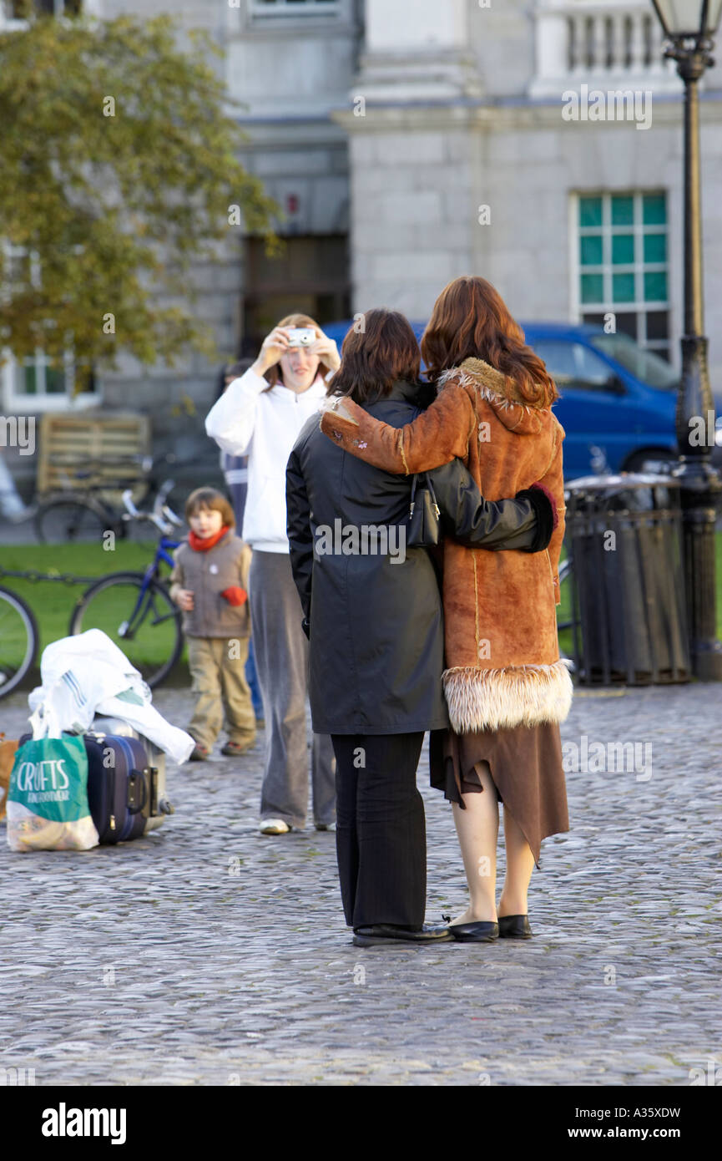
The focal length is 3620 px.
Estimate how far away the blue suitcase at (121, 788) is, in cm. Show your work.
Opposite edges: (109, 734), (116, 844)
Actual size: about 39.1 cm
Size in the image = sqrt((116 - 109)^2 + (844 - 734)^2) = 110 px
Distance = focal length * actual size / size in the image = 3620 * 39.1 / 110 = 1286.7 cm
